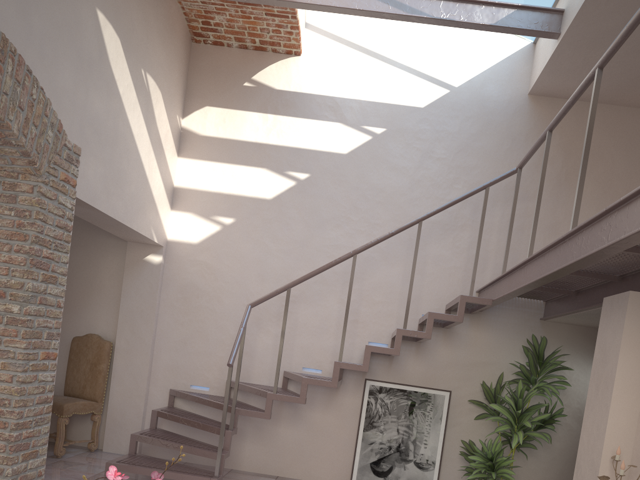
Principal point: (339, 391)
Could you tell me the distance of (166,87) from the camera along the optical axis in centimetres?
541

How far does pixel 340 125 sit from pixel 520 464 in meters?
3.99

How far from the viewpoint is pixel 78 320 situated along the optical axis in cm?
609

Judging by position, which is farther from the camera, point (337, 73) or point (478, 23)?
point (337, 73)

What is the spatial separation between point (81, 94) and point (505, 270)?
11.6ft

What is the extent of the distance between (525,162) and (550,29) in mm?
1229

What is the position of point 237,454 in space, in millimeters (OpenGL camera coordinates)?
(-1095, -680, -6084)

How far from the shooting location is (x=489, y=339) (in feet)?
19.3

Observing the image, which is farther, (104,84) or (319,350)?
(319,350)

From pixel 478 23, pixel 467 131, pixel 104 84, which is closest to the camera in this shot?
pixel 104 84

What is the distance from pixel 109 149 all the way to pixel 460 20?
123 inches

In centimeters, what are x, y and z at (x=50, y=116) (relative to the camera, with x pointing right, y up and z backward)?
(-187, 179, -368)

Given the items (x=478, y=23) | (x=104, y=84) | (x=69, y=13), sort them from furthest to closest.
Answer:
(x=478, y=23), (x=104, y=84), (x=69, y=13)

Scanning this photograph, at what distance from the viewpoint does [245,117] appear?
589 cm

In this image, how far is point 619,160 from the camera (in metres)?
5.74

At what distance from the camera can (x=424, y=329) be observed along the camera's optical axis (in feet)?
19.4

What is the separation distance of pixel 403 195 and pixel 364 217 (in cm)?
46

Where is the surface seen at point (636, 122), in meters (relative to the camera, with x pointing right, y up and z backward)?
(3.00, 2.71, -5.71)

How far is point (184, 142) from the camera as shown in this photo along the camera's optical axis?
594 cm

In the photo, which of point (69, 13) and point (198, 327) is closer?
point (69, 13)

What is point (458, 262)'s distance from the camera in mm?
5870

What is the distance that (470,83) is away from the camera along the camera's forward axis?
5.77 m

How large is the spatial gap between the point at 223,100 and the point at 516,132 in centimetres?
304
